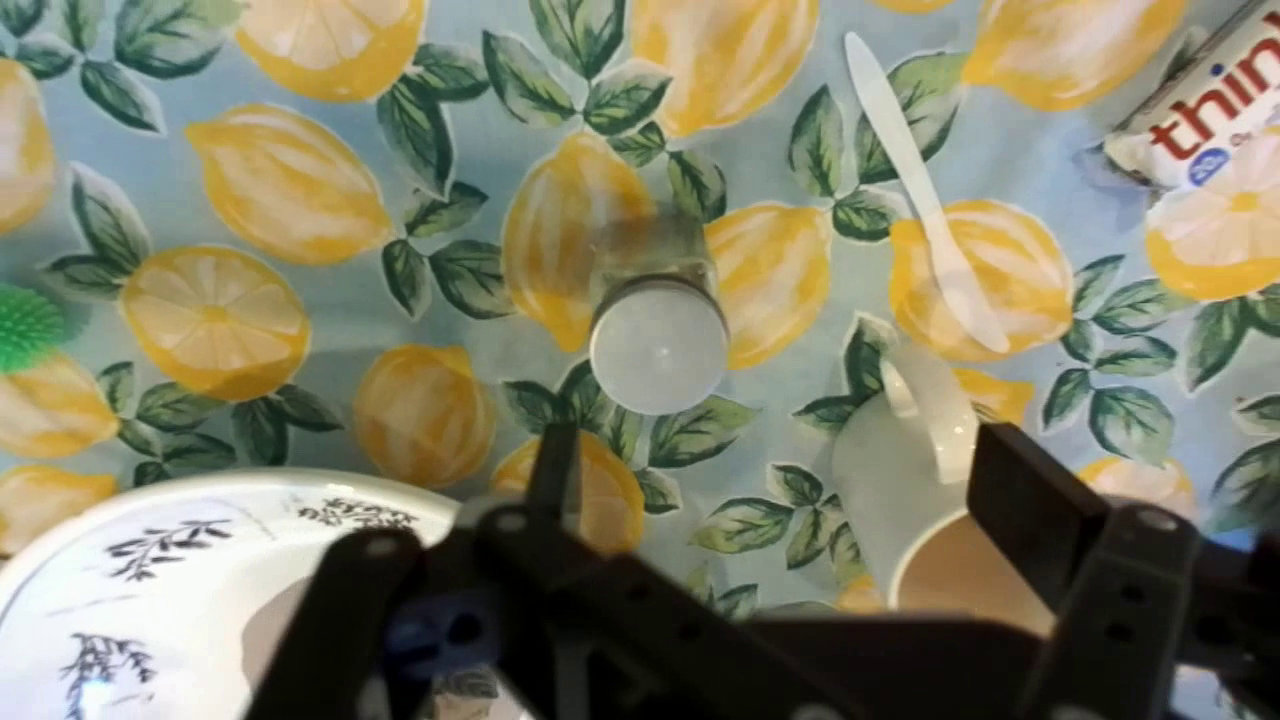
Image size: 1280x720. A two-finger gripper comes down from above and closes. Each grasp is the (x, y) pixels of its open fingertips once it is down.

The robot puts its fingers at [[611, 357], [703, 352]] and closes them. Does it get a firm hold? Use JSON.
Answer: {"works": false, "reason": "too_narrow"}

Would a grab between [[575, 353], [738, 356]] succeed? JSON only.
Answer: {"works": true}

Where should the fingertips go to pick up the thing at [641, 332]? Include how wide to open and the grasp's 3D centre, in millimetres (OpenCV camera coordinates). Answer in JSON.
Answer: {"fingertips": [[564, 322], [753, 313]], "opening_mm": 64, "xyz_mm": [5, -15, 250]}

